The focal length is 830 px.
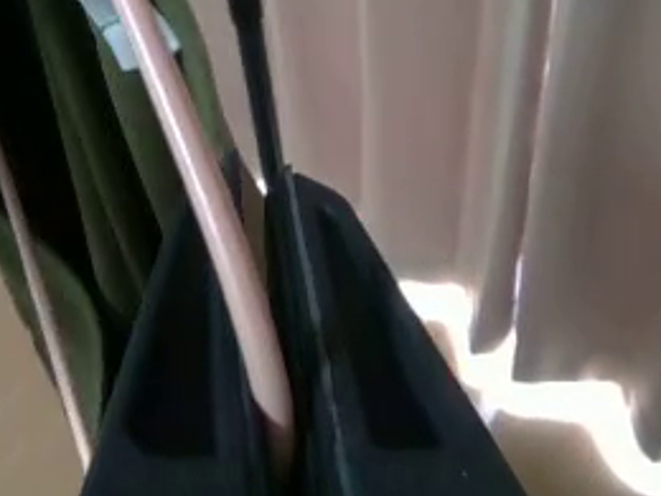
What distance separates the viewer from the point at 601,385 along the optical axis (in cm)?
105.2

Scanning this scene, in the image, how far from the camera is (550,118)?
31.20 inches

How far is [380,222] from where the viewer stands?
1.085 m

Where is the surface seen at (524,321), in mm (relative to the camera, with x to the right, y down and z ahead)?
(230, 90, 1047)

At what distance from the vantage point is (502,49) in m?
0.770

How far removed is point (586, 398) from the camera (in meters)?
1.089

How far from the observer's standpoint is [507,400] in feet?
3.832

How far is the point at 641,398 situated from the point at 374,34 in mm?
532

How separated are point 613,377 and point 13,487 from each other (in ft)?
2.741

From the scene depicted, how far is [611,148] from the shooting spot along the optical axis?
30.60 inches

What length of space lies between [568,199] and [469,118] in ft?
0.412

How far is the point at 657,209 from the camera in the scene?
798 millimetres

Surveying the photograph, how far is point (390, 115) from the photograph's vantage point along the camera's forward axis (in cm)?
91.9

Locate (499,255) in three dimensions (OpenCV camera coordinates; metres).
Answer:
(0.188, 0.009, 0.983)

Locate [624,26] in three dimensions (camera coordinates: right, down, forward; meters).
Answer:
(0.225, -0.173, 0.678)
